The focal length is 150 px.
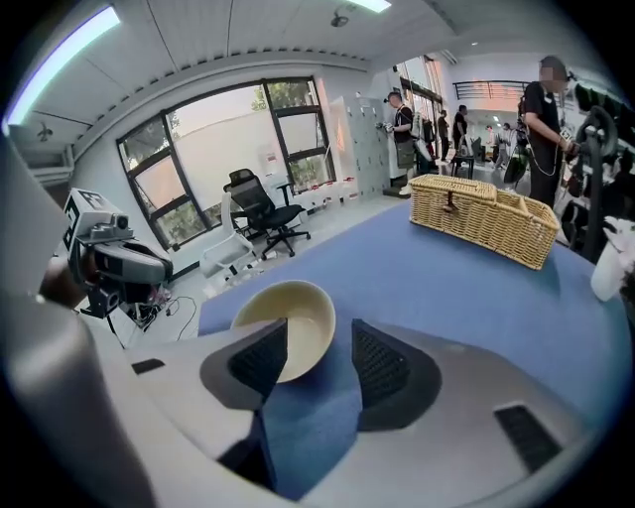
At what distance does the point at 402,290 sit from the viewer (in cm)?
19.7

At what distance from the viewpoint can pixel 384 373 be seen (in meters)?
0.061

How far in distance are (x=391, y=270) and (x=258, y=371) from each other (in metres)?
0.231

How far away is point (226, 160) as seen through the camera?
202.8 centimetres

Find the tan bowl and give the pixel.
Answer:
(290, 317)

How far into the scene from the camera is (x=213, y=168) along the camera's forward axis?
78.15 inches

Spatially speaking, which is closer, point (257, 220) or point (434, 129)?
point (257, 220)

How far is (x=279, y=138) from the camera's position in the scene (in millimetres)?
2231

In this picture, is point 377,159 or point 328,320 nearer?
point 328,320

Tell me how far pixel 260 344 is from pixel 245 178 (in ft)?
6.907

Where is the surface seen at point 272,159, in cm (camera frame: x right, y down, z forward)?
(-69.7, -130.5, 192.0)

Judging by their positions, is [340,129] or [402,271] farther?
[340,129]

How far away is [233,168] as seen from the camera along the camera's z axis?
213.0 centimetres

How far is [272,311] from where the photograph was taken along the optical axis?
0.188 meters

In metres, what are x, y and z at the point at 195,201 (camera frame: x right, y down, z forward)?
(-2.130, -0.808, 2.055)

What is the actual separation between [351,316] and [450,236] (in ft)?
0.893

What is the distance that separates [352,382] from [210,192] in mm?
2971

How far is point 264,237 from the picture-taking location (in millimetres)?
2417
